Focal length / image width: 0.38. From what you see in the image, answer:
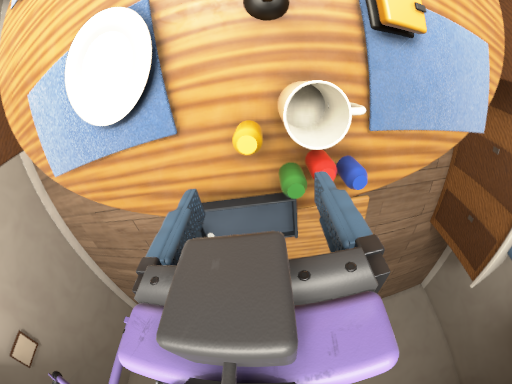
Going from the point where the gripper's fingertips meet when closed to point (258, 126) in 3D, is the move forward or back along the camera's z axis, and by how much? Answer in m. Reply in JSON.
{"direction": "forward", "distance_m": 0.132}

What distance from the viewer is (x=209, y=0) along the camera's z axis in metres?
0.189

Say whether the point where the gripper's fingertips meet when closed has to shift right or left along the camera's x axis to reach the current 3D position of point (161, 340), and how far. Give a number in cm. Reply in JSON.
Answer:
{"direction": "left", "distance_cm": 2.1}

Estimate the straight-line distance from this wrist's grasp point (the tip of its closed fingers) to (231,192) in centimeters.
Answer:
22.2

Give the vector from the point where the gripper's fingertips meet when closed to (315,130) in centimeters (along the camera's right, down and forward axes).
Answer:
(9.0, -9.6, 11.9)

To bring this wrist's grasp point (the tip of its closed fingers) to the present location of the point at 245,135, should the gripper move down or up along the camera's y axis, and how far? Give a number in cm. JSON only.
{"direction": "up", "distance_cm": 7.7}

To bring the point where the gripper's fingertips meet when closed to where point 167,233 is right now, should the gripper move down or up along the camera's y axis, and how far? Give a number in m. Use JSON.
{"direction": "down", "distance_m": 0.023}

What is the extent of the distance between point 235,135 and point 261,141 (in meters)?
0.037

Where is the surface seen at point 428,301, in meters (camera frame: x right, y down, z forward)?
(2.903, 1.843, 1.990)

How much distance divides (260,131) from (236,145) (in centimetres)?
4.4

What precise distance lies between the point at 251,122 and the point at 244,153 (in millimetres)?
59

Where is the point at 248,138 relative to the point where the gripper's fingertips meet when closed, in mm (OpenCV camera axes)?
(-10, -74, 97)

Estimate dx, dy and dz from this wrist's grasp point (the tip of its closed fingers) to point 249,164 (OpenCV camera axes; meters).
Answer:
(-0.012, -0.051, 0.185)

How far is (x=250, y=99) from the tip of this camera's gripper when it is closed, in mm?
192

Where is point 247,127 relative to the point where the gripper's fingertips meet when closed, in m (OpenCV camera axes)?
(-0.012, -0.092, 0.103)

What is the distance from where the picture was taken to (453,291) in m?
1.491

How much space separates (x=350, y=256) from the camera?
0.217 feet

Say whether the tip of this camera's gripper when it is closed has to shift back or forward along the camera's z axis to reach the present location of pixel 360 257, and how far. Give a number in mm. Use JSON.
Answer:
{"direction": "back", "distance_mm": 94}

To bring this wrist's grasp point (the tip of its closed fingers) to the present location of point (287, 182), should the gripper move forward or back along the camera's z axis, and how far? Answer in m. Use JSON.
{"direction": "forward", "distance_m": 0.141}

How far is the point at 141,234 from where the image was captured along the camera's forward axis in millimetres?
1572
